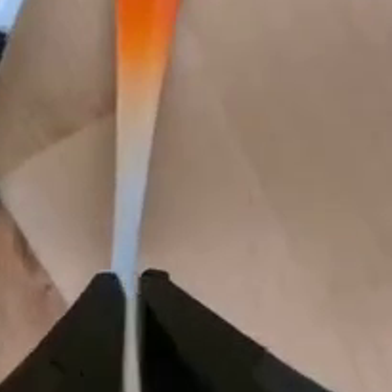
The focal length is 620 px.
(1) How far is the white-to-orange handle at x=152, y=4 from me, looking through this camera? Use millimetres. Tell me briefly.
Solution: 103 millimeters, roughly.
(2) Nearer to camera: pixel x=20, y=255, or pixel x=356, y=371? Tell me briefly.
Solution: It looks like pixel x=20, y=255 is nearer.
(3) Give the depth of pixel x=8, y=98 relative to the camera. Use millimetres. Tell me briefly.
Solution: 108 millimeters, roughly.
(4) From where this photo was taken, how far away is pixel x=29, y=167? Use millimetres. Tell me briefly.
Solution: I'd say 112 millimeters.
